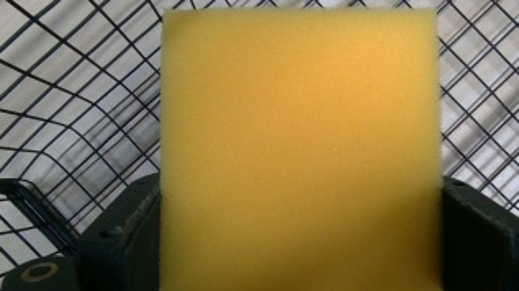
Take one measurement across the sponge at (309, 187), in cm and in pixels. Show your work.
Physical size ≈ 6.5 cm
Edge pixels: (162, 187), (439, 187)
Apparent size = 439 - 162 = 277 px
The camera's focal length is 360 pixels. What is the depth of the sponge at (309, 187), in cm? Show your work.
Distance from the camera = focal length × physical size / apparent size = 360 × 6.5 / 277 = 8.4 cm
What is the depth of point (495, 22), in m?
0.14
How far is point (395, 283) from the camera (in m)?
0.08
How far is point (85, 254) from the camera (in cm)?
6.3
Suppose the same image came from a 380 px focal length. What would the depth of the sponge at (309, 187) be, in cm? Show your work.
Distance from the camera = focal length × physical size / apparent size = 380 × 6.5 / 277 = 8.9 cm
